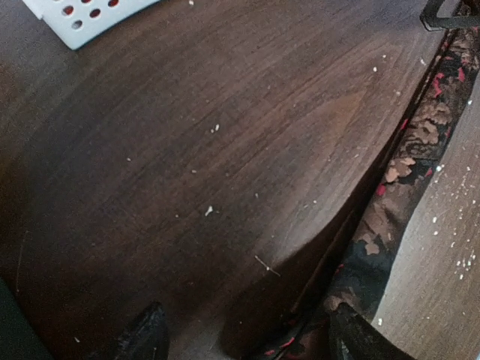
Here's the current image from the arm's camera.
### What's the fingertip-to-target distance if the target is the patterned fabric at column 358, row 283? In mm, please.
56 mm, roughly.

